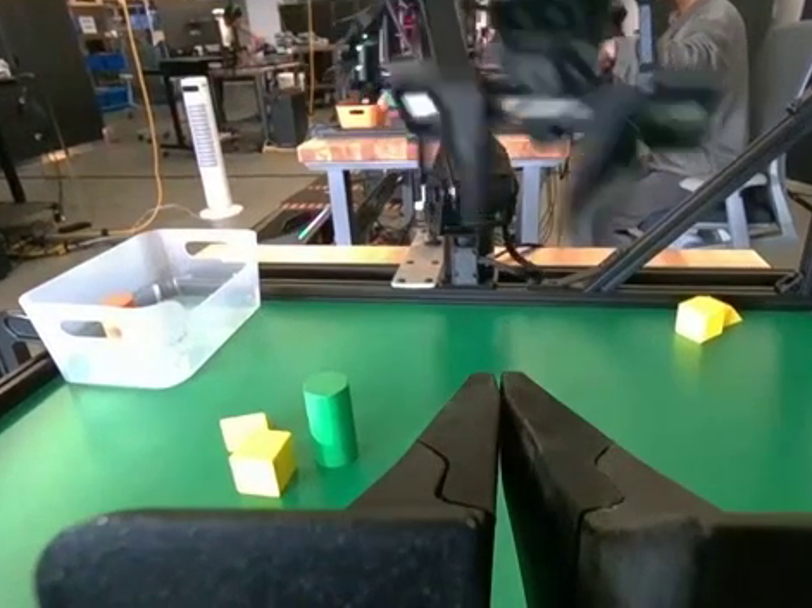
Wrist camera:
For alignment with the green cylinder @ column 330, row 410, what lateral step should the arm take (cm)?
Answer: Left: 8.9 centimetres.
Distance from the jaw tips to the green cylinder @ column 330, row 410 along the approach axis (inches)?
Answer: Approx. 8.6 inches.
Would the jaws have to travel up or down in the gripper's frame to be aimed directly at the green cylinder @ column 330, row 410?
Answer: Down.
